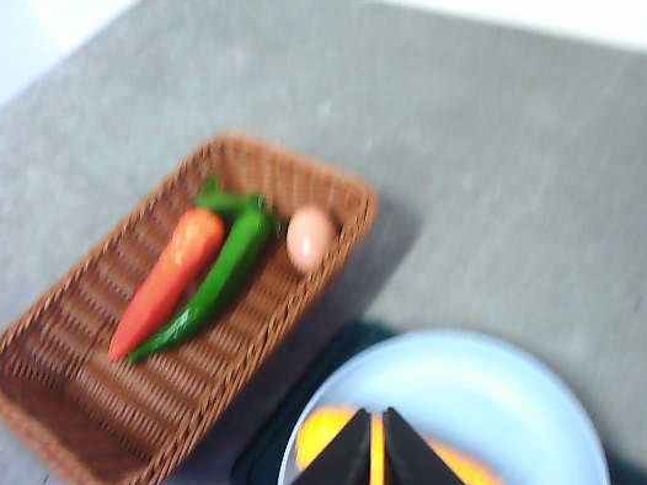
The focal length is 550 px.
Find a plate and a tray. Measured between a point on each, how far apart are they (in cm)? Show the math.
Plate: at (469, 390), depth ~ 39.1 cm
Tray: at (108, 425), depth ~ 41.6 cm
Offset across the image ~ 26.7 cm
Depth offset = 41.6 - 39.1 = 2.5 cm
Straight-line distance = sqrt(offset across the image**2 + depth offset**2) = sqrt(26.7**2 + 2.5**2) = 26.8 cm
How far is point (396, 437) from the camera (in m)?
0.103
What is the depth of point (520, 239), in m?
0.471
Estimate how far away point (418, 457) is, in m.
0.095
